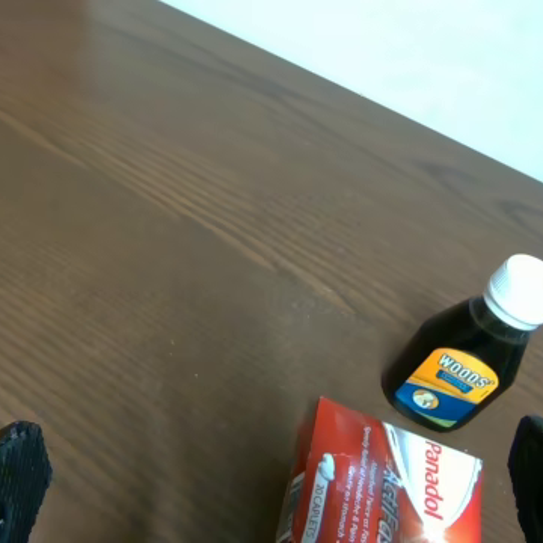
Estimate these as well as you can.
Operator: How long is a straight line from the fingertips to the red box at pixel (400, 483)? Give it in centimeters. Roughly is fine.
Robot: 15 cm
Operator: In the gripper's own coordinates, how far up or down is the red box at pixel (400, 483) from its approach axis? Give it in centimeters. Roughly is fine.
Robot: 11 cm down
